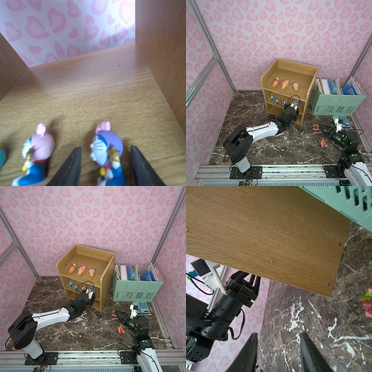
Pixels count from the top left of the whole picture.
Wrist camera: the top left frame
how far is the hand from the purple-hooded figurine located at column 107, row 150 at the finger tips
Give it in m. 0.016
